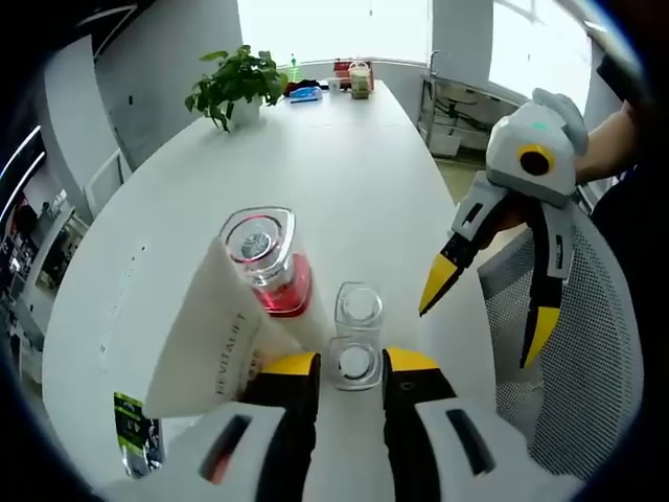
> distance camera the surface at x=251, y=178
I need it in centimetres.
Around 42.7 cm.
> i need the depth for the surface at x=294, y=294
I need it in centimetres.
11.4 cm.
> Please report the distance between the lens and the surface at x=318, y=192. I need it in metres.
0.376 m, roughly.
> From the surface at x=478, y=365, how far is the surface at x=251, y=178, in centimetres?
It comes to 50.5 cm.
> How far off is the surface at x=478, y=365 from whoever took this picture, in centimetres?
The camera is 18.6 cm from the surface at x=478, y=365.
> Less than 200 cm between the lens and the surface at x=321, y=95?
yes
